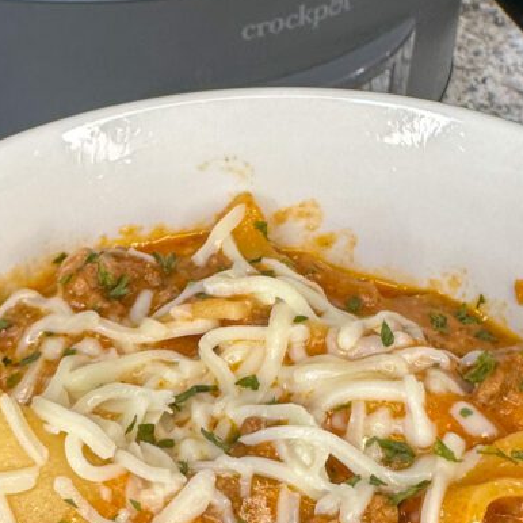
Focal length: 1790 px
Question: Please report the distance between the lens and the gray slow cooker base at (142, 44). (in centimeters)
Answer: Approximately 85.1 cm.

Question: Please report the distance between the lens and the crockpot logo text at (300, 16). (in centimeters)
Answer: Approximately 87.7 cm.

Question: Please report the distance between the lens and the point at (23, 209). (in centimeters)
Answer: Approximately 80.2 cm.

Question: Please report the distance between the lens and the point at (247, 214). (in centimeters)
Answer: Approximately 83.8 cm.

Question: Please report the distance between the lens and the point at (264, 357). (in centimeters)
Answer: Approximately 77.7 cm.

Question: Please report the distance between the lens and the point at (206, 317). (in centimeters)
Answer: Approximately 79.4 cm.

